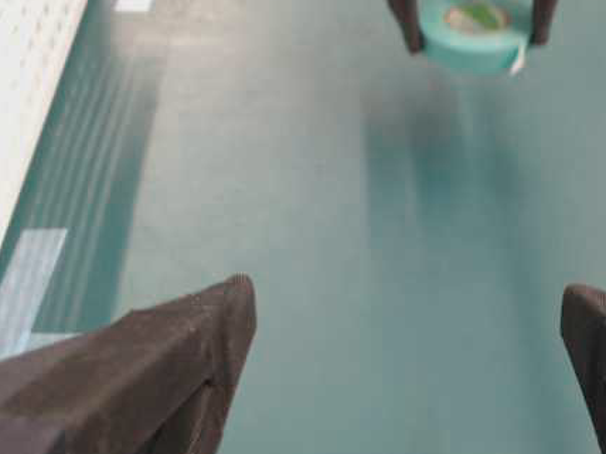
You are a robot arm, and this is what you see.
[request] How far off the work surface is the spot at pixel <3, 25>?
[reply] 6.7 centimeters.
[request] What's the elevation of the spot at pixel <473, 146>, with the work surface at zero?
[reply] 0.0 centimeters.
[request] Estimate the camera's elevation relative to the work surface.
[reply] 26.2 centimeters.
